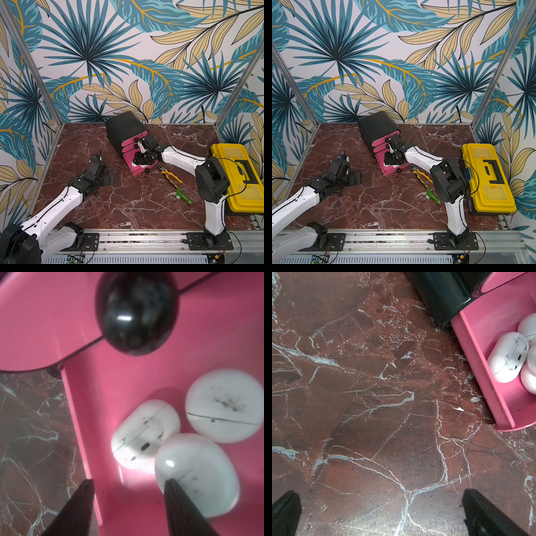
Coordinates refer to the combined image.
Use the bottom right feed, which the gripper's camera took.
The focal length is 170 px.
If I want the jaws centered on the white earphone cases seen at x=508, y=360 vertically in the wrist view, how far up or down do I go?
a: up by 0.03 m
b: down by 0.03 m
a
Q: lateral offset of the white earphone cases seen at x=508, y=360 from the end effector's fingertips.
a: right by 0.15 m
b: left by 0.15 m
a
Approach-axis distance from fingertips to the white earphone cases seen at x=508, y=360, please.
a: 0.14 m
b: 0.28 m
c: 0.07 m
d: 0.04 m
a
